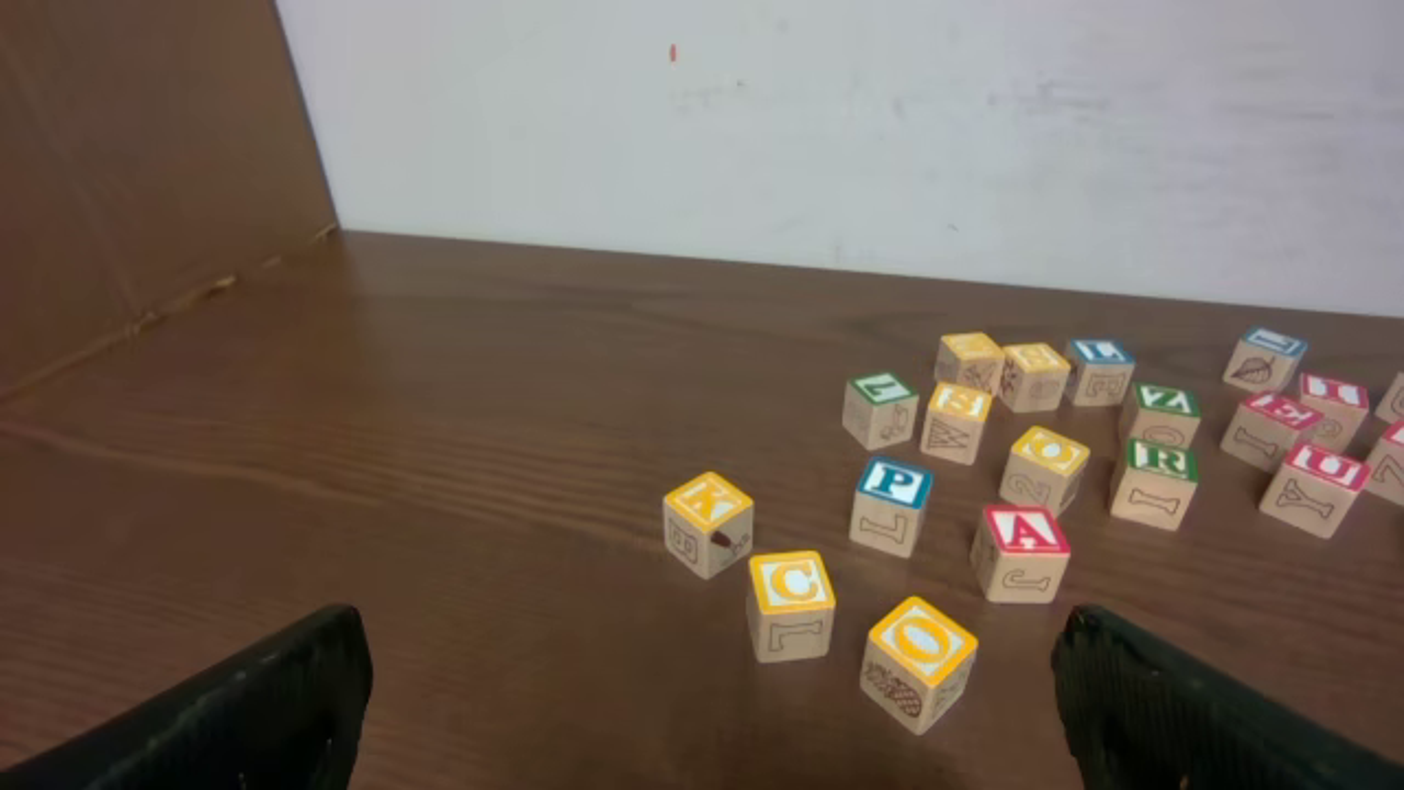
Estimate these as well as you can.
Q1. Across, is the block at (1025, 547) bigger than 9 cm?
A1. No.

